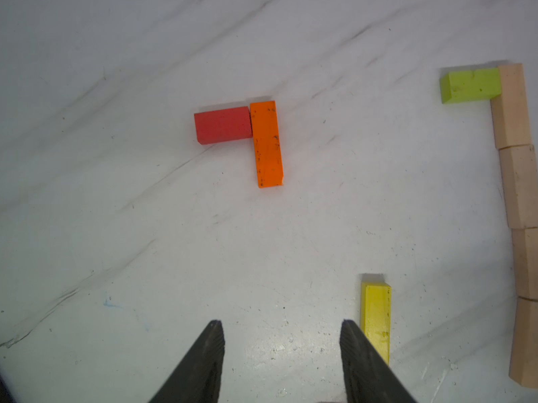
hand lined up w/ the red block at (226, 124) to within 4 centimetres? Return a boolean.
False
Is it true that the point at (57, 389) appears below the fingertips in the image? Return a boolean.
True.
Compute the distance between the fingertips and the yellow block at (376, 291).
Distance is 19.3 centimetres.
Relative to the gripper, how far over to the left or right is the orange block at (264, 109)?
That's 1.3 centimetres to the left.
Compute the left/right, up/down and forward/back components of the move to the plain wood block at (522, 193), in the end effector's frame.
It's 27.9 centimetres to the right, 2.0 centimetres down and 17.2 centimetres forward.
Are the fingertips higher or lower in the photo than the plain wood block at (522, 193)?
The fingertips are lower in the photo.
